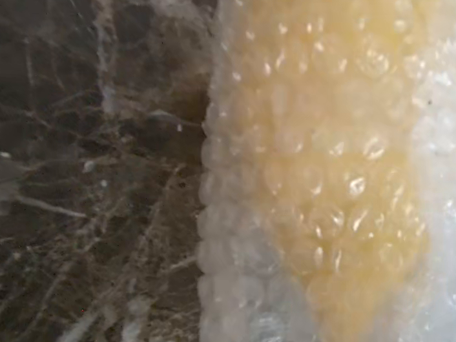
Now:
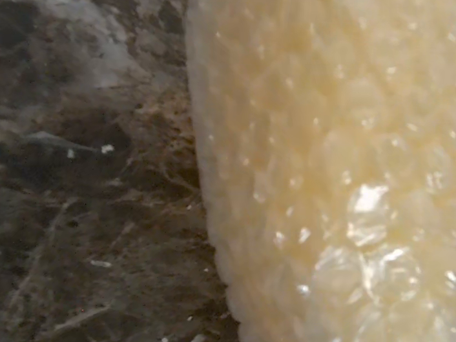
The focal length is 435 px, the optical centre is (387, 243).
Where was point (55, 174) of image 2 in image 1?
[169, 144]
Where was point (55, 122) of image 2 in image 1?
[167, 102]
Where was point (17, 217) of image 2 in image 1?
[142, 178]
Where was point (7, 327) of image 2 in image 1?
[137, 264]
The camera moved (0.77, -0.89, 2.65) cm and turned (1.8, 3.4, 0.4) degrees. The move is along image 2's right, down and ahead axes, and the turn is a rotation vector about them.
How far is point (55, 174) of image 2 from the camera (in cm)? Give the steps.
Match in image 1: (169, 144)
Lens distortion: small, but non-square pixels can throw off triangulation
Estimated depth ≈ 12.3 cm
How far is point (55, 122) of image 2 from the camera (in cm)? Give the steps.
Match in image 1: (167, 102)
Lens distortion: small, but non-square pixels can throw off triangulation
Estimated depth ≈ 12.3 cm
